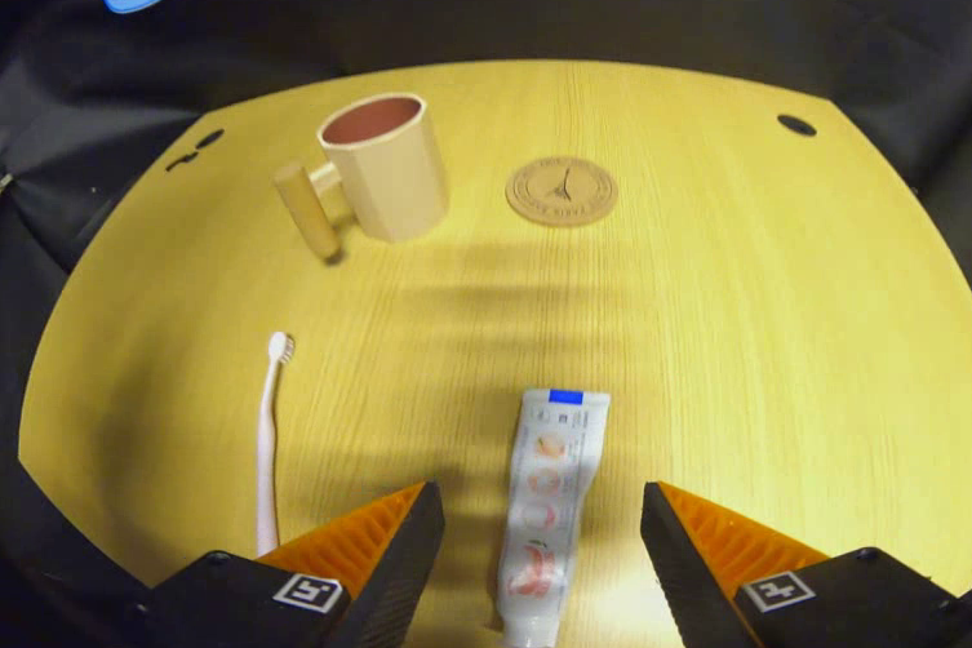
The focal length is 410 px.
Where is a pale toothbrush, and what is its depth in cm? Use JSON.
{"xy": [267, 436], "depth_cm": 22.2}
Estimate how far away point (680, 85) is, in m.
0.457
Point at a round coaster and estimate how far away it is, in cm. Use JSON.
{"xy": [562, 191], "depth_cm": 34.0}
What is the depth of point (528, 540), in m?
0.176
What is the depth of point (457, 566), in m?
0.189
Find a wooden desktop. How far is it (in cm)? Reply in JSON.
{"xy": [769, 327], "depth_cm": 26.6}
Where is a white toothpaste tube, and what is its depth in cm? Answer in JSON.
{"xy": [544, 514], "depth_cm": 18.3}
